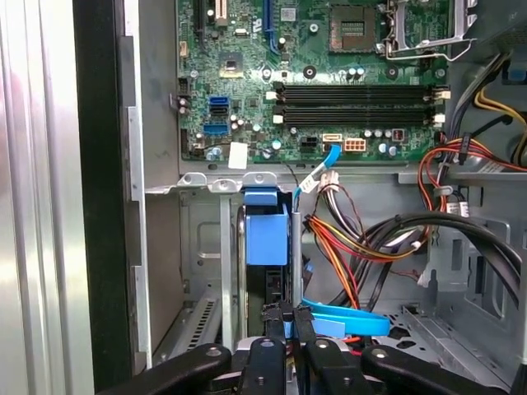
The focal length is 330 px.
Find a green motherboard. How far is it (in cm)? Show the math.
Pixel: (290, 78)
Edges: (178, 81), (445, 81)
Apparent size = 445 - 178 = 267 px
Actual size ≈ 24.5 cm
Distance from the camera = focal length · actual size / apparent size = 330 · 24.5 / 267 = 30.3 cm
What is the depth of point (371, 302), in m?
0.311
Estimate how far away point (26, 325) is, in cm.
34.0
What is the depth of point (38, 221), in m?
0.331
